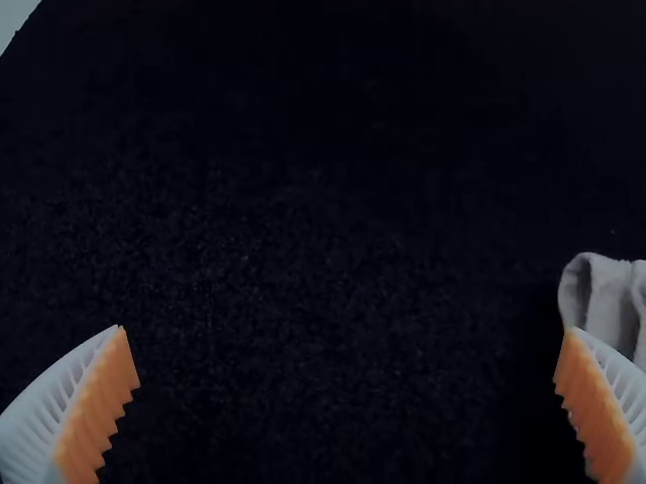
How far does the towel at pixel x=608, y=301 lie from the point of view of this shot?
[A] 0.197 meters
[B] 0.098 meters
Answer:
[A]
How far does pixel x=148, y=56 lie from the point of view of this shot?
[A] 0.341 meters
[B] 0.233 meters
[C] 0.159 meters
Answer:
[B]
How far does pixel x=612, y=353 lie from the point of view of this shot?
[A] 0.093 meters
[B] 0.058 meters
Answer:
[A]
How far does pixel x=100, y=278 lie from the point of view of this shot?
[A] 0.090 meters
[B] 0.175 meters
[C] 0.343 meters
[D] 0.046 meters
Answer:
[B]
How far does pixel x=382, y=249 lie from the point of view of this shot?
[A] 0.209 meters
[B] 0.103 meters
[C] 0.426 meters
[D] 0.865 meters
Answer:
[A]
How far does pixel x=312, y=448 lie from the point of view of this shot?
[A] 0.166 meters
[B] 0.098 meters
Answer:
[A]
